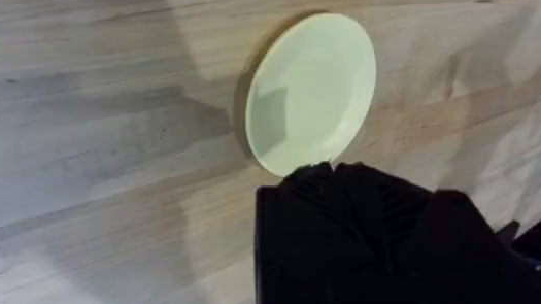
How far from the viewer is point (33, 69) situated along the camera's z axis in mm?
155

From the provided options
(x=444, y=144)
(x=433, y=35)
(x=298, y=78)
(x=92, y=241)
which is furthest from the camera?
(x=444, y=144)

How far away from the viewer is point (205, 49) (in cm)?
20.1

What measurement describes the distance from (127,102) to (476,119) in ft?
1.31

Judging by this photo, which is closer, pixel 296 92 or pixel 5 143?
pixel 5 143

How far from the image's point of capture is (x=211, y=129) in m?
0.23

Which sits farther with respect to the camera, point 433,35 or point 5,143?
point 433,35

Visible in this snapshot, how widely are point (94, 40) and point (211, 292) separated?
0.20 metres

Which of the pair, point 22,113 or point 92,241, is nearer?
point 22,113

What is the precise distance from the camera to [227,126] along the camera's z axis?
23.1 cm

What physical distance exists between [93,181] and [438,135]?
34.0 centimetres

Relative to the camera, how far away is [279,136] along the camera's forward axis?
0.26m

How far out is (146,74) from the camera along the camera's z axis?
187 mm

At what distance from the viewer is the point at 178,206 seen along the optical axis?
0.767 ft

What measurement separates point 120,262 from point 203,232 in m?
0.06

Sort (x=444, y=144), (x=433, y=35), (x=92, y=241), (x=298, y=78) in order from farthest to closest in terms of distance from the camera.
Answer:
1. (x=444, y=144)
2. (x=433, y=35)
3. (x=298, y=78)
4. (x=92, y=241)

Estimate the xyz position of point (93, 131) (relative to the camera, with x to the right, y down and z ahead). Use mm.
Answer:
(-88, -10, 182)

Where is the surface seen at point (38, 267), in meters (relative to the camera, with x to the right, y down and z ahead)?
(-0.123, 0.061, 0.193)

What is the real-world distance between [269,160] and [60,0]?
15.4 cm

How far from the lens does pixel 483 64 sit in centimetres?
39.7

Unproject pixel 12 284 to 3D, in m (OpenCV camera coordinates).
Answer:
(-0.134, 0.069, 0.189)

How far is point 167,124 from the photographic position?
20.5 cm

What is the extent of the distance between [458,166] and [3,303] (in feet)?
1.50
